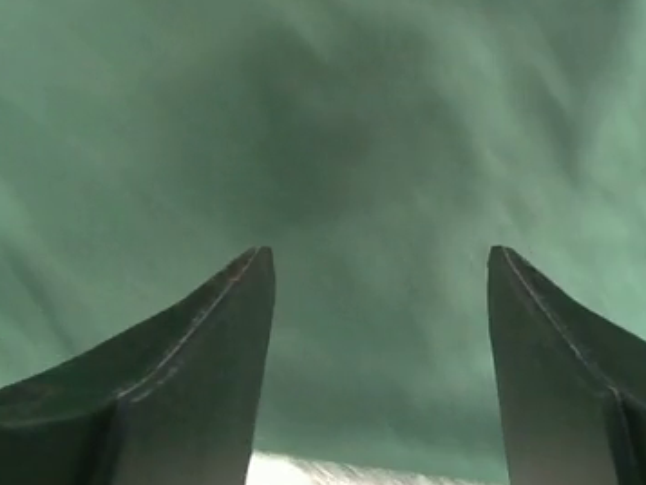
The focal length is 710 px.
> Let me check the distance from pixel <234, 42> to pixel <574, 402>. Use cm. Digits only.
14.1
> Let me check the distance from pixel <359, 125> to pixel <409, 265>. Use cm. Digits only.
4.7
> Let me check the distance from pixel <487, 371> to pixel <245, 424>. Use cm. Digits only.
13.2
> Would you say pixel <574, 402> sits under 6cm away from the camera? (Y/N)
N
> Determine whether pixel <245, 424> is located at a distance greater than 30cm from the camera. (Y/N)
N
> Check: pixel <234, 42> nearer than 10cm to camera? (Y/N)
N
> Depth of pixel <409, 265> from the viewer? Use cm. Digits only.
21.8
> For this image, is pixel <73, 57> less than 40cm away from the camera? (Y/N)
Y
